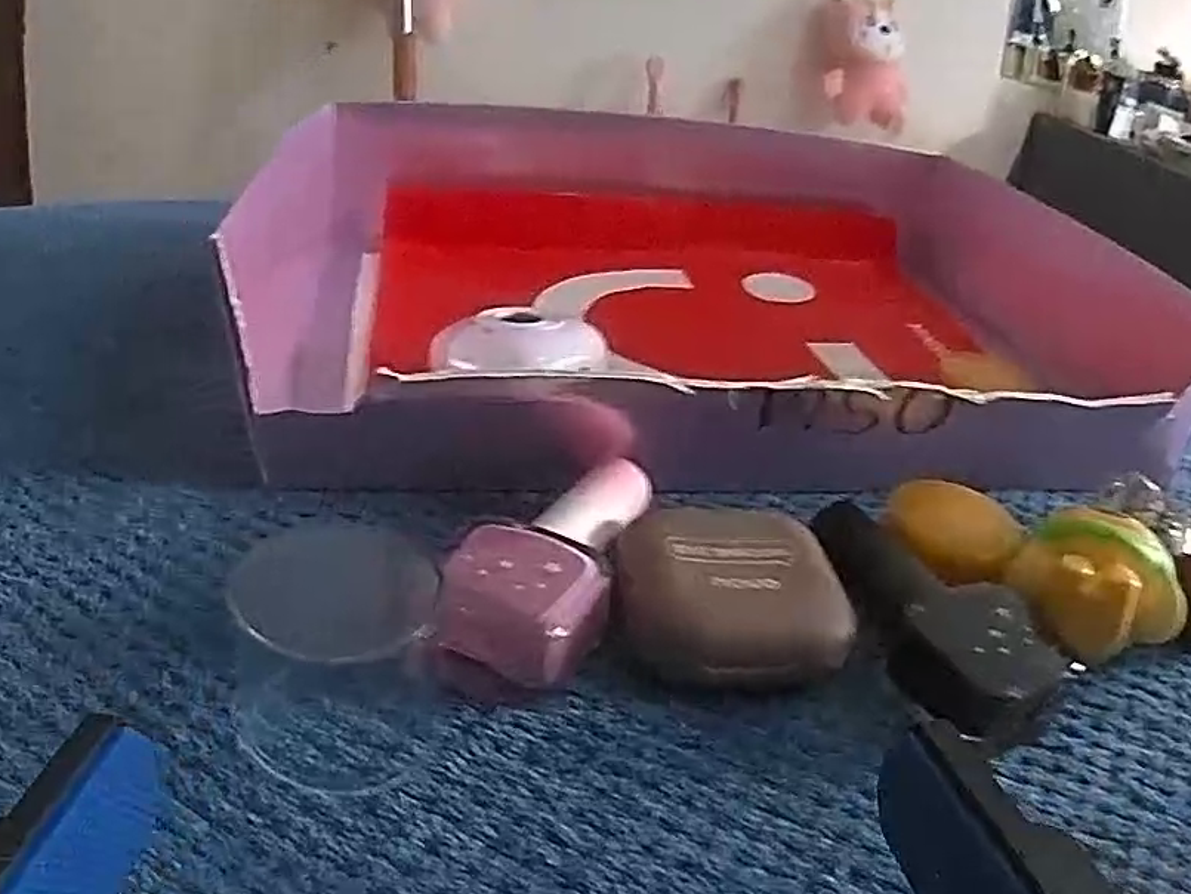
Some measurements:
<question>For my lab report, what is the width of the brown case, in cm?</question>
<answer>5.1 centimeters</answer>
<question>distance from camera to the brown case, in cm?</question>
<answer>17.5 centimeters</answer>
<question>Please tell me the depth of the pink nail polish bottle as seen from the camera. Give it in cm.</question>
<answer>17.6 centimeters</answer>
